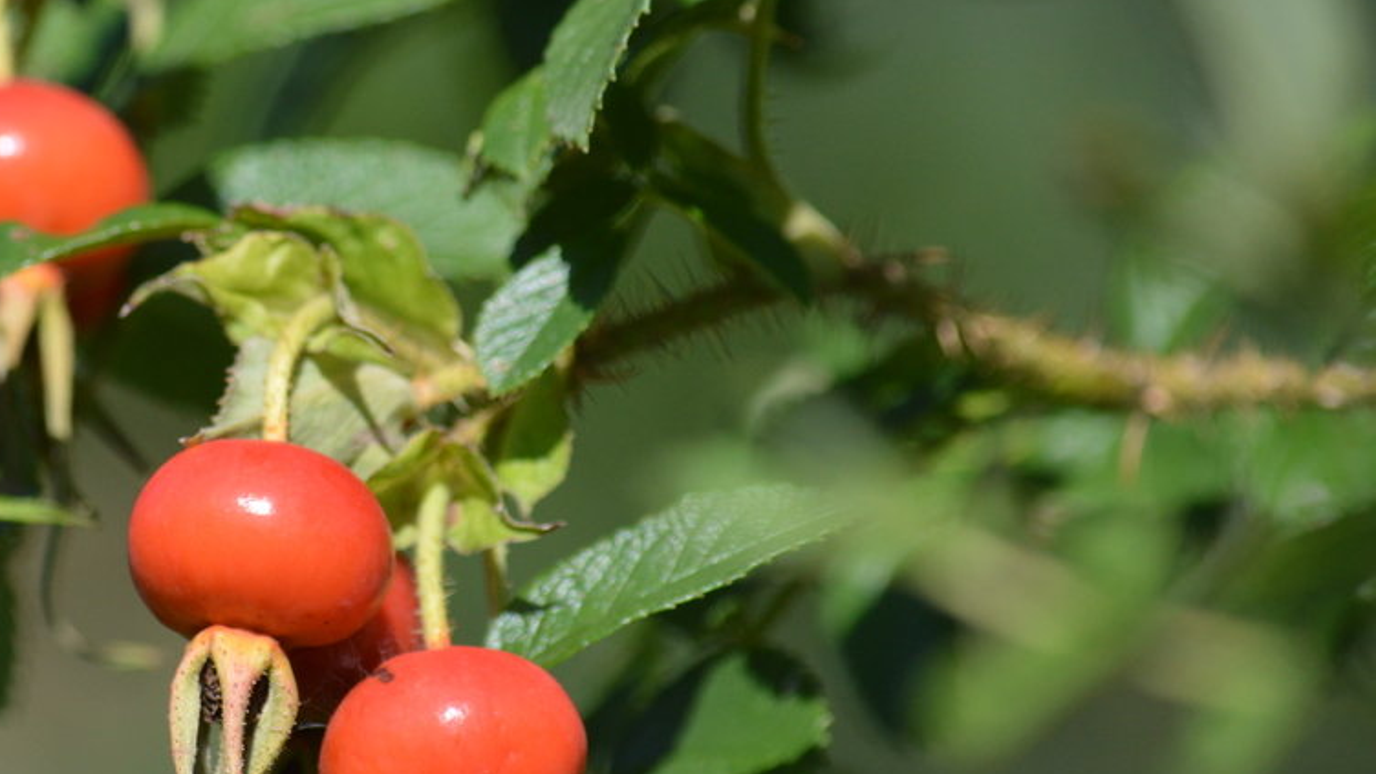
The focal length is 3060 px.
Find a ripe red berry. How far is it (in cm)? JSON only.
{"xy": [258, 542], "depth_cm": 24.1}
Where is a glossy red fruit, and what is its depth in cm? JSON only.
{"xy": [452, 749], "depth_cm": 23.6}
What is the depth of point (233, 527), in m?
0.242
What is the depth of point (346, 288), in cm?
27.7
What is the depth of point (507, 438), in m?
0.280
